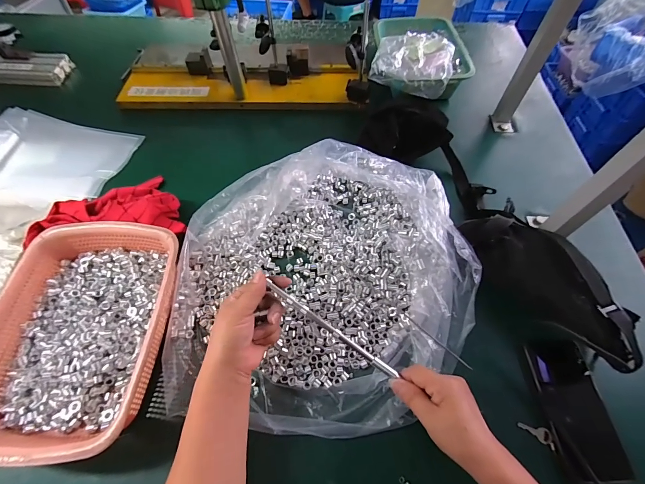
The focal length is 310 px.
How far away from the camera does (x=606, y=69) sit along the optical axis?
105.7 cm

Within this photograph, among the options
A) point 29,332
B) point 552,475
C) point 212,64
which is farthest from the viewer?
point 212,64

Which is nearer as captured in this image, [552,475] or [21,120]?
[552,475]

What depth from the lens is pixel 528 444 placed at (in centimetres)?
38.5

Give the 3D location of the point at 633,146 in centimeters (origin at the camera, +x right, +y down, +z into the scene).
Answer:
(36.7, -11.3, 36.5)

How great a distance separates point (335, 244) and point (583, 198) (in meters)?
0.364

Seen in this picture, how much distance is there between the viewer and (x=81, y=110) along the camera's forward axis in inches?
33.08

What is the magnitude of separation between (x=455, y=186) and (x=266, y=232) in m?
0.372

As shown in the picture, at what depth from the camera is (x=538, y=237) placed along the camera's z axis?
44.7cm

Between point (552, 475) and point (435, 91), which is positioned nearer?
point (552, 475)

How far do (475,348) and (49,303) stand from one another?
61.3cm

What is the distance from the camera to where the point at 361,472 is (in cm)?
37.4

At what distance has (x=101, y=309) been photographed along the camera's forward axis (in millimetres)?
448

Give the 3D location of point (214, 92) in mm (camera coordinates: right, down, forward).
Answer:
(-253, -350, 727)

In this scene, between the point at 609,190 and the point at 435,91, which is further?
the point at 435,91

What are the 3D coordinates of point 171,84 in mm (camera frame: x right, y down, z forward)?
(-373, -389, 767)

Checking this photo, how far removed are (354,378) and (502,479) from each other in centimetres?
18.3

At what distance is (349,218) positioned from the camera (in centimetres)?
56.0

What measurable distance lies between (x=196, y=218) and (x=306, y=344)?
246 mm

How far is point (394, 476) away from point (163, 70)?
947mm

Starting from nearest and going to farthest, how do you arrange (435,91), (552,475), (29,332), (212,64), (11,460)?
(11,460)
(552,475)
(29,332)
(435,91)
(212,64)

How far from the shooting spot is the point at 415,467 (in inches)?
14.68

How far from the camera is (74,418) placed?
39.1cm
